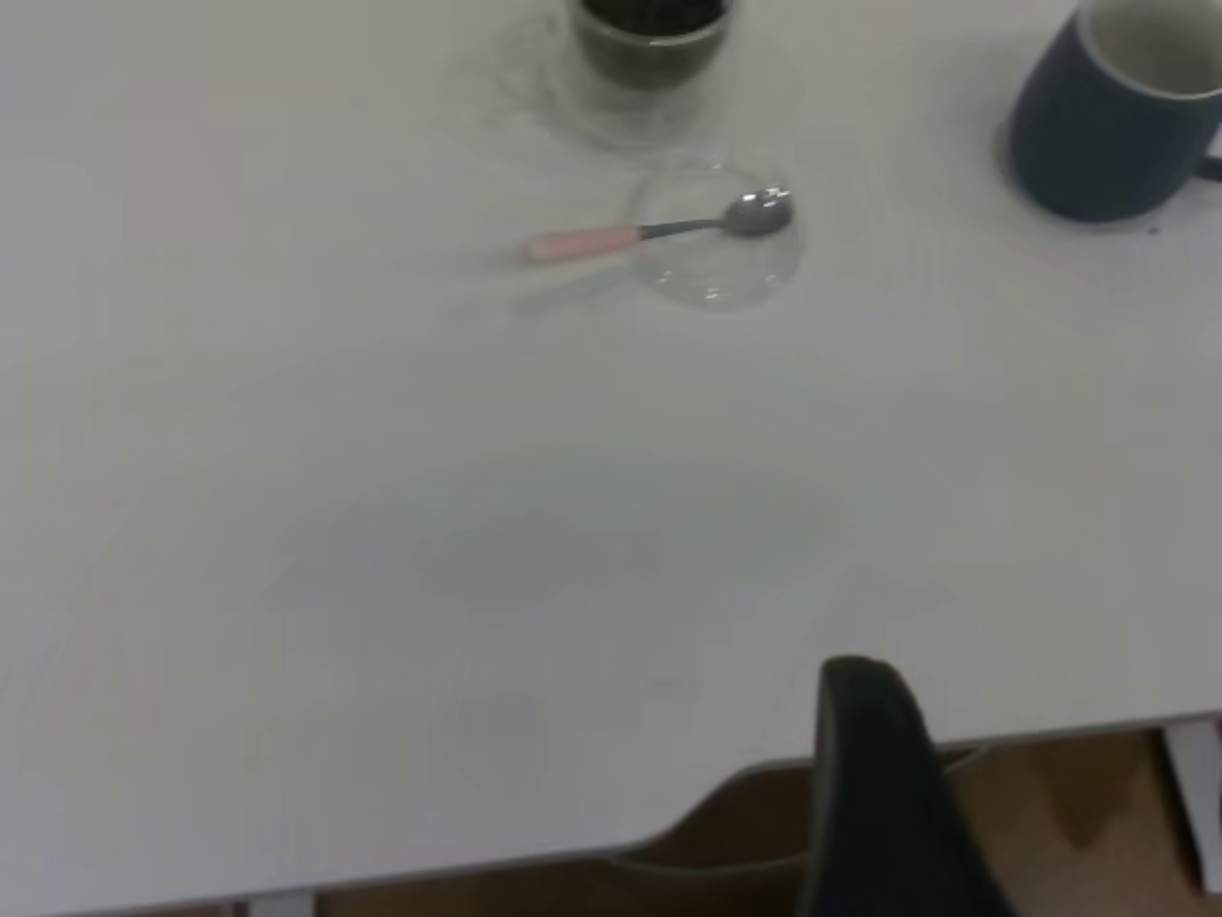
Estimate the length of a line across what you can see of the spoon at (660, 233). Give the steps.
True size ≈ 13.2 cm
Edges: (531, 261), (792, 206)
Apparent size = √((792 - 531)² + (261 - 206)²) = 267 px
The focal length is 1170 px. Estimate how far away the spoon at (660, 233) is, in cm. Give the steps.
Depth = focal length · true size / apparent size = 1170 · 13.2 / 267 = 57.8 cm
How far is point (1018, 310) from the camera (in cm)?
56.7
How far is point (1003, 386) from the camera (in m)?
0.547
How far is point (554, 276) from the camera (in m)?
0.558
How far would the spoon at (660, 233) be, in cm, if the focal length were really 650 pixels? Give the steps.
Depth = focal length · true size / apparent size = 650 · 13.2 / 267 = 32.1 cm
